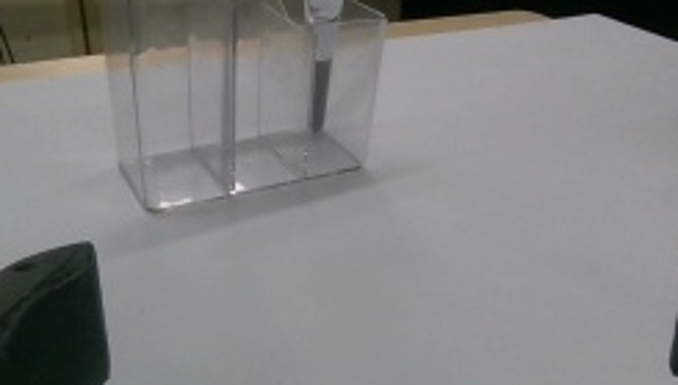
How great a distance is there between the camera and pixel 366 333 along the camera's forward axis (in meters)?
0.232

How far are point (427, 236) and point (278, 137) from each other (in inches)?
3.49

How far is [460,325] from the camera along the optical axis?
242mm

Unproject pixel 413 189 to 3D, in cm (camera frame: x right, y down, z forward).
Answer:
(4.1, -0.1, 33.1)

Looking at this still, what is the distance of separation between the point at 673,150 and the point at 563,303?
213mm

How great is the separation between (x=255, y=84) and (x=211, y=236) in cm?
7.3

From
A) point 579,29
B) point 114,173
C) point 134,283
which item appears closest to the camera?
point 134,283

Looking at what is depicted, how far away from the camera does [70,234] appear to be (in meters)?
0.266

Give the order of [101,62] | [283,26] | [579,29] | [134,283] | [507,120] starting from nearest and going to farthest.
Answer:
[134,283] < [283,26] < [507,120] < [101,62] < [579,29]

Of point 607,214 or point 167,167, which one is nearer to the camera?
point 167,167

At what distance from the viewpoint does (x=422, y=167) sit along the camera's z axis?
355 mm

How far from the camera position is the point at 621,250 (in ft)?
0.985

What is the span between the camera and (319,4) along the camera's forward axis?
0.909ft

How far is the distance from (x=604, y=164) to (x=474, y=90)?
0.415ft

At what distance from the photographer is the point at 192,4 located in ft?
0.804

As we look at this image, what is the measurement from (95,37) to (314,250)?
138.4cm

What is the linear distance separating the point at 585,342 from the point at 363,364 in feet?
0.307

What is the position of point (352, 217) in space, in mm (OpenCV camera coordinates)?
(7, 13, 302)

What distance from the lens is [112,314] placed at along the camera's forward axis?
0.743ft

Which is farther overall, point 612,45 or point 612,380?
point 612,45

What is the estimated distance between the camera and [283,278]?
0.837 feet

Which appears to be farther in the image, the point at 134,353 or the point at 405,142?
the point at 405,142

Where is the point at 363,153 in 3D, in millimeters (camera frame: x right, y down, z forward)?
(14, -21, 339)
